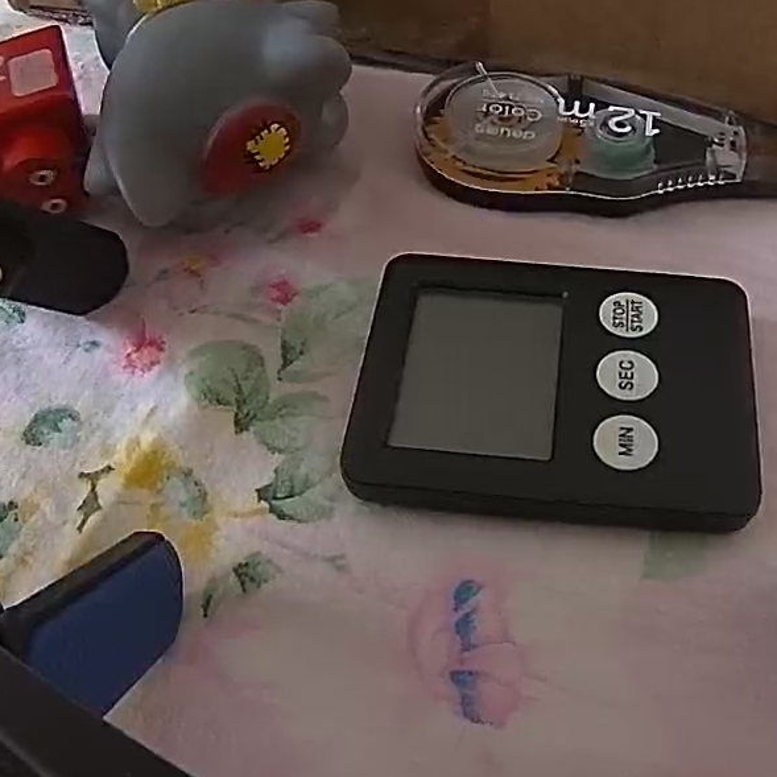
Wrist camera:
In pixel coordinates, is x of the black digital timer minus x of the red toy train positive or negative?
positive
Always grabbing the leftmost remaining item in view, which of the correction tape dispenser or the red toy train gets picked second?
the correction tape dispenser
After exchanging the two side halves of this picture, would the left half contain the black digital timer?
yes
